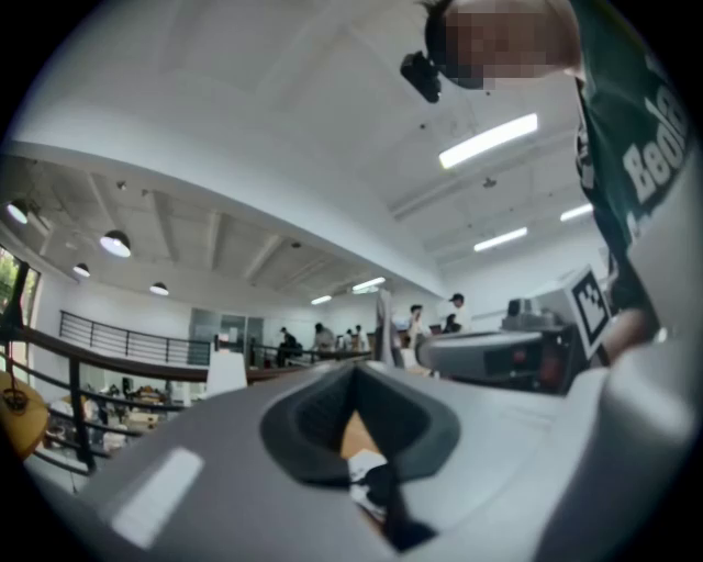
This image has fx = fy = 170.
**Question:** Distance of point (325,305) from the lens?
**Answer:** around 300.0 in

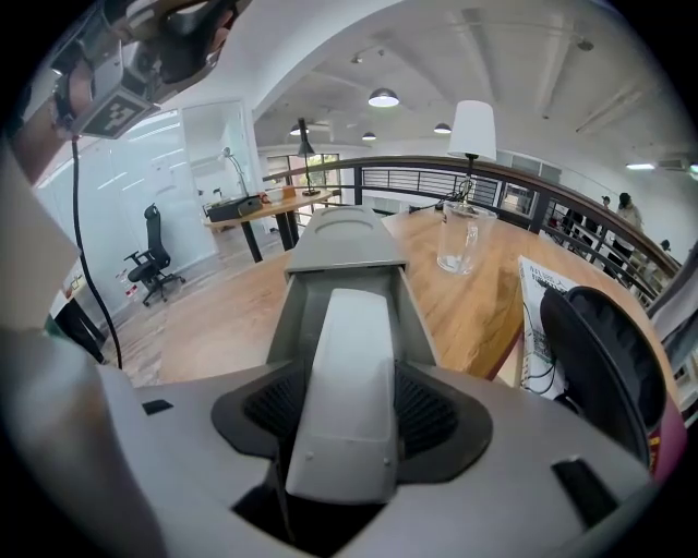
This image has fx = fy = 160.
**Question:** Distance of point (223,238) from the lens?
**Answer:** around 112.5 in

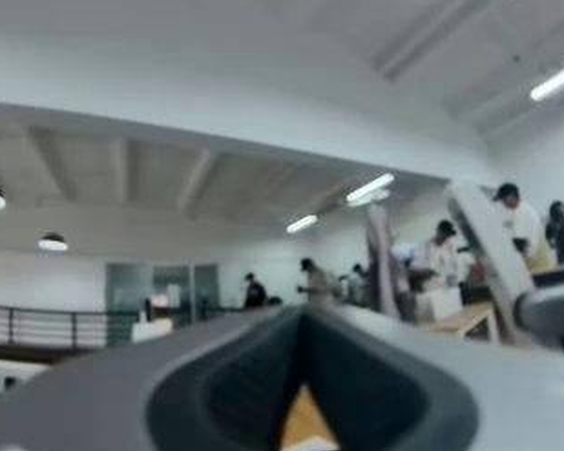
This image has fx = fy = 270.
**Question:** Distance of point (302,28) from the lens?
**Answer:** around 91.2 in

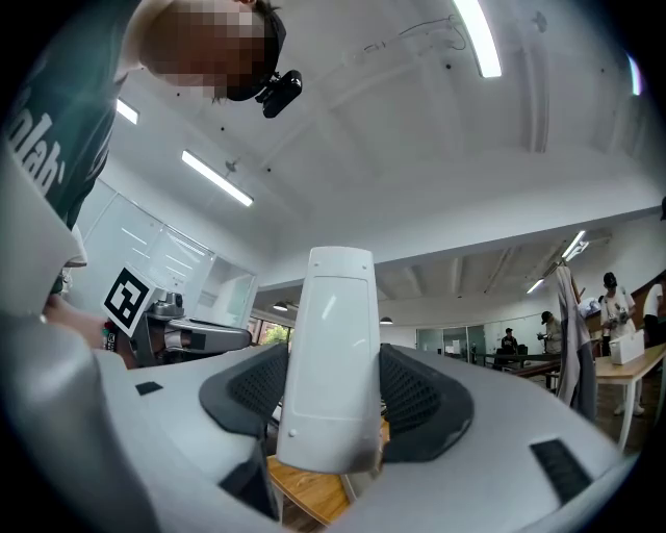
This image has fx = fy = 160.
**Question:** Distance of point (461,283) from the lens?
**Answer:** around 182.9 in

